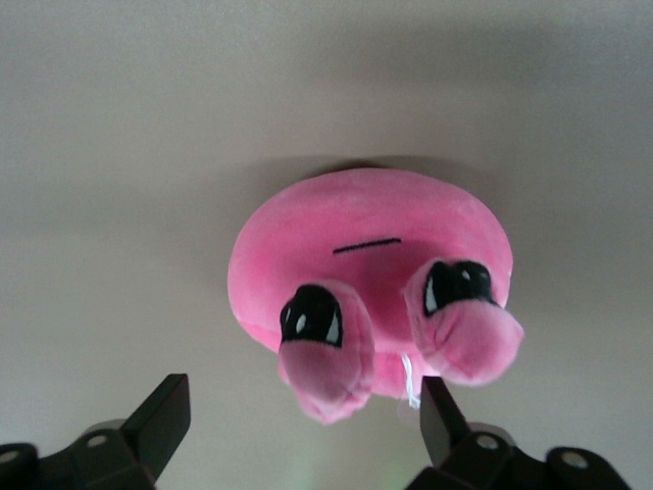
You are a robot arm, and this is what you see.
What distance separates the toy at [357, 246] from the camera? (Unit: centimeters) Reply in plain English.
I'd say 20.0 cm.
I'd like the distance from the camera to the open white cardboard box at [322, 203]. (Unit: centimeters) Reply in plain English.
This image doesn't seem to have an open white cardboard box in it.
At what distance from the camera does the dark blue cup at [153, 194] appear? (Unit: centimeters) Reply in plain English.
The camera can't see the dark blue cup from here.
